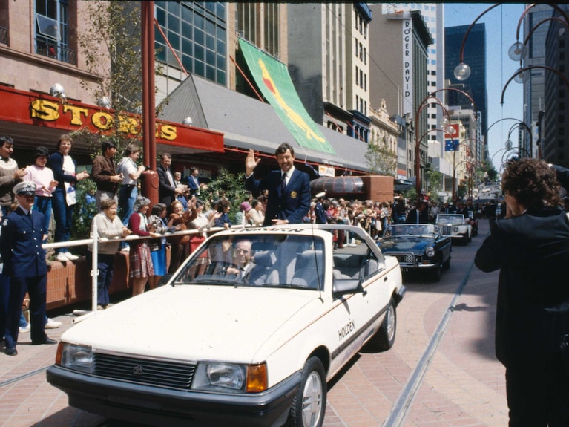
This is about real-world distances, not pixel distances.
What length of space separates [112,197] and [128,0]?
490 cm

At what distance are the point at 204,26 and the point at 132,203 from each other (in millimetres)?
13755

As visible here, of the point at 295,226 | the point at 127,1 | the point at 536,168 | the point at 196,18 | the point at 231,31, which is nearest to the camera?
the point at 536,168

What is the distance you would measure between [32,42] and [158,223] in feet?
11.8

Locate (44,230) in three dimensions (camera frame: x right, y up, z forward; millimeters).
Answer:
(-3508, -250, 7650)

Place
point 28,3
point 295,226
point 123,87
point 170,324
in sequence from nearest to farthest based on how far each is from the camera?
point 170,324 < point 295,226 < point 28,3 < point 123,87

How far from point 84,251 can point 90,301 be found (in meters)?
0.84

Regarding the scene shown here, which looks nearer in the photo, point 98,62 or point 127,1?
point 127,1

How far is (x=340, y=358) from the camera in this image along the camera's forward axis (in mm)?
4490

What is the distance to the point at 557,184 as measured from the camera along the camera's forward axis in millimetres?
3105

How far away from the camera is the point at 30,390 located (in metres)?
4.76

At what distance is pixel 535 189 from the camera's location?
306 cm

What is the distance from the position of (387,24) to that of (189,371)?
262ft

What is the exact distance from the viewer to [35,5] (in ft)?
24.3

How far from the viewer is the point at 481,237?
29.1 meters

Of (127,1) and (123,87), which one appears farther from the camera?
(123,87)

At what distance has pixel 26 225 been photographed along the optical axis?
5.84m

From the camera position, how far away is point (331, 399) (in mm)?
4652

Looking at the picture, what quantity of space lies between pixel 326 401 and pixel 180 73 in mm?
18498

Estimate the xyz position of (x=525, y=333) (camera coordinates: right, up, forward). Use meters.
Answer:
(1.32, -0.66, 2.94)

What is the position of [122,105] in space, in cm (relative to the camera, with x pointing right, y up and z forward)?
(-310, 206, 1004)

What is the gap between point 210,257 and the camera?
4926 millimetres
